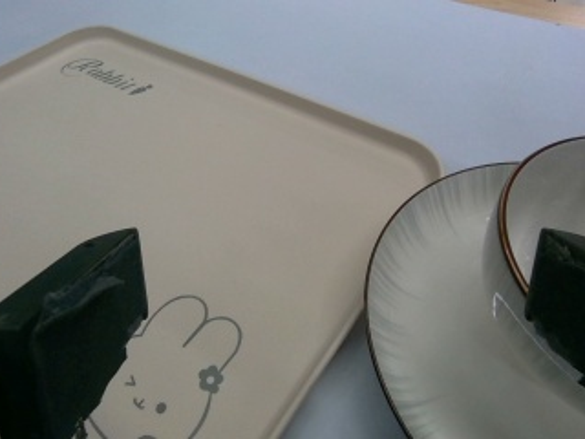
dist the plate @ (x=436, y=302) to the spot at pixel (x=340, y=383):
6.0 centimetres
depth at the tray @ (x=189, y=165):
27.3 centimetres
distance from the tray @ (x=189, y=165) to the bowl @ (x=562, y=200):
21.6 centimetres
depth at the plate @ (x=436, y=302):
19.2 centimetres
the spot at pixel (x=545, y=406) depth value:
16.1 centimetres
